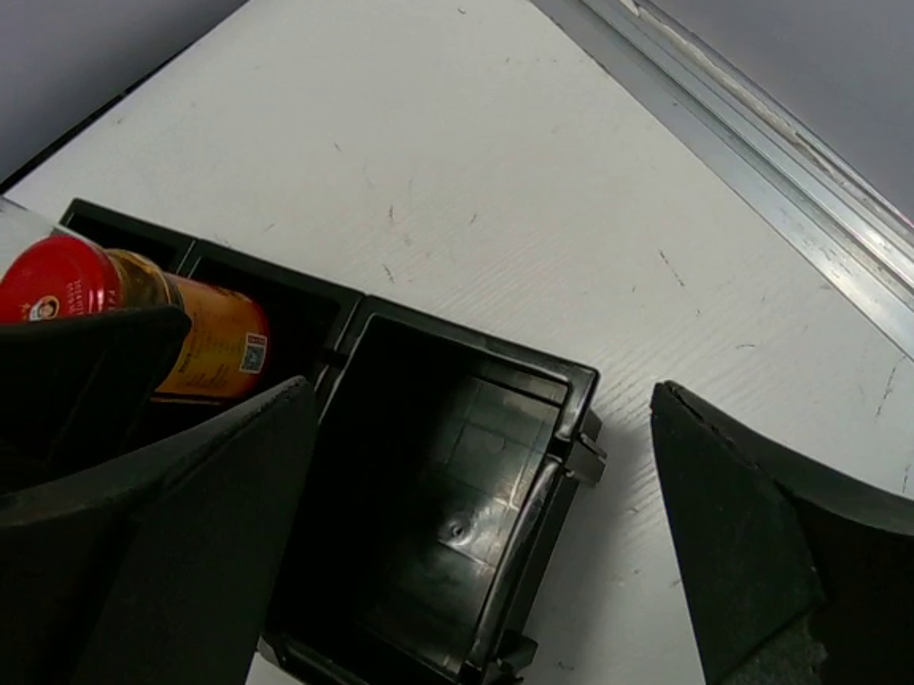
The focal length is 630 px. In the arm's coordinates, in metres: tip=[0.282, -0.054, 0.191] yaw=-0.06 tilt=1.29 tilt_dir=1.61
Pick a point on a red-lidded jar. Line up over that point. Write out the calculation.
Red-lidded jar: pixel (65, 275)
Going straight down, the gripper lands at: (616, 491)
Error right in the picture: about -0.173 m
Error up in the picture: about 0.062 m
Picture right, in the arm's axes = (cos(yaw), sin(yaw)) = (cos(-0.06), sin(-0.06)) = (0.998, -0.060)
Picture up, in the arm's axes = (-sin(yaw), cos(yaw)) = (0.060, 0.998)
Move = error right * picture right + error up * picture up = -0.173 * (0.998, -0.060) + 0.062 * (0.060, 0.998) = (-0.169, 0.072) m
Target = tip + move = (0.282, -0.054) + (-0.169, 0.072) = (0.113, 0.018) m
Length of the move = sqrt((-0.169)^2 + 0.072^2) = 0.184 m
Lined up already (within 0.02 m)? 0.184 >= 0.02, so no
